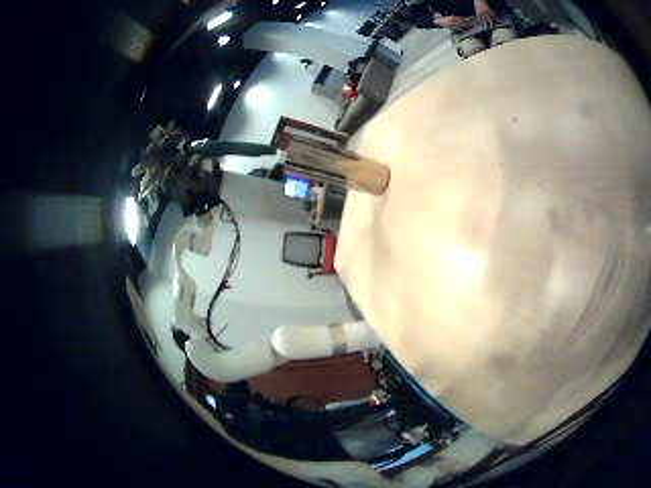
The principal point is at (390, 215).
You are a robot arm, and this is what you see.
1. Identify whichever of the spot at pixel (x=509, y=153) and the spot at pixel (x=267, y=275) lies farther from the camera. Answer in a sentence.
I think the spot at pixel (x=267, y=275).
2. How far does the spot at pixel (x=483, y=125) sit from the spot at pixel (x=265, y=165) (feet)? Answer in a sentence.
I get 13.7 ft.
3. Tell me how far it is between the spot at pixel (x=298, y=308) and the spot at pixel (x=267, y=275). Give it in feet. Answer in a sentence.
I get 1.8 ft.
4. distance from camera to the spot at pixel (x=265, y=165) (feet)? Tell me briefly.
Maybe 9.3 ft.
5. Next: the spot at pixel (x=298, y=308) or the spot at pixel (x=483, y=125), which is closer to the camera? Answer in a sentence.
That would be the spot at pixel (x=483, y=125).
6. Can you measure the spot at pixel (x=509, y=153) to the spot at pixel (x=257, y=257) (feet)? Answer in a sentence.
My estimate is 7.9 ft.
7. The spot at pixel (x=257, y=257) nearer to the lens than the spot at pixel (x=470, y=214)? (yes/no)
No
